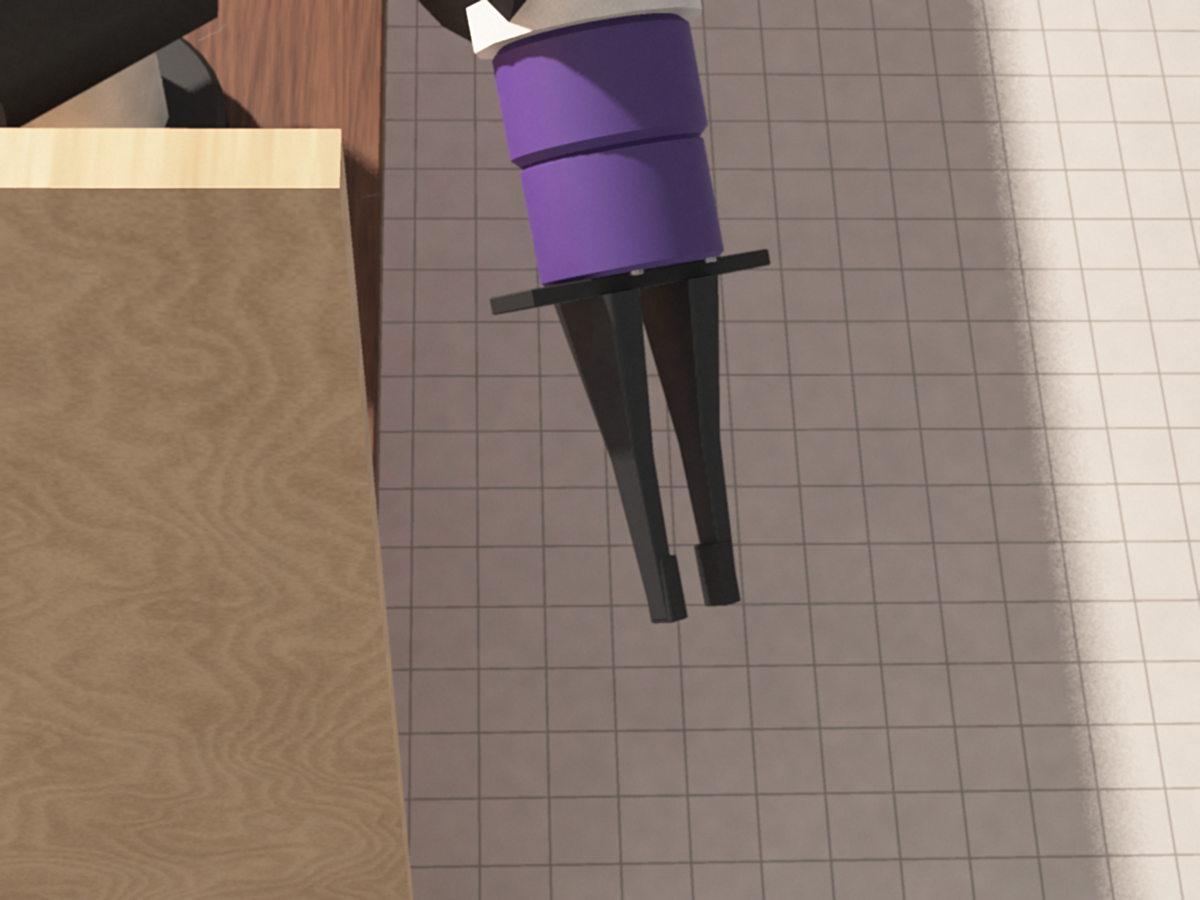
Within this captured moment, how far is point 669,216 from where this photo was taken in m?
0.73

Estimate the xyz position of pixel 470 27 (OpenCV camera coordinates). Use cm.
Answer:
(-4.4, -14.4, 74.4)

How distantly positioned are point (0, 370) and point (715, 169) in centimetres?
140.6

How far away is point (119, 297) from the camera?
0.65m

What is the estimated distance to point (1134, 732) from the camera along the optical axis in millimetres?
1791

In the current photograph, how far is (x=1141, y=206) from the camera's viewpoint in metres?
2.04

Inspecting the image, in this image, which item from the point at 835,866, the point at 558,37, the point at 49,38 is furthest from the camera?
the point at 835,866

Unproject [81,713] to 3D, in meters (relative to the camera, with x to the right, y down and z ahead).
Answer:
(-0.223, 0.113, 0.939)

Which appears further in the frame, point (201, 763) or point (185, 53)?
point (185, 53)

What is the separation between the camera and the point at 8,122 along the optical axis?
3.198 feet

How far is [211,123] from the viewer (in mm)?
1092

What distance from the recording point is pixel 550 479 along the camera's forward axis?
1.88m

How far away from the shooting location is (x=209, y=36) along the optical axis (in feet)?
3.81

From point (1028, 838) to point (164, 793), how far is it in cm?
91.0

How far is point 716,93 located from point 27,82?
118.8 cm

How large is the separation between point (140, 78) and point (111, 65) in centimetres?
4.3

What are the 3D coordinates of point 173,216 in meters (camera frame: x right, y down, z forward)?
(-0.119, -0.065, 0.612)

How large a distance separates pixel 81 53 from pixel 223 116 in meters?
0.13

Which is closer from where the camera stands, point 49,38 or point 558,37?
point 558,37

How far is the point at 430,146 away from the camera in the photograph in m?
2.03

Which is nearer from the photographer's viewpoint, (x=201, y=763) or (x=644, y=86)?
(x=644, y=86)

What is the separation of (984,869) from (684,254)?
1111mm

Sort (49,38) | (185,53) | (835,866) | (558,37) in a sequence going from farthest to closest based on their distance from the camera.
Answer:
1. (835,866)
2. (185,53)
3. (49,38)
4. (558,37)
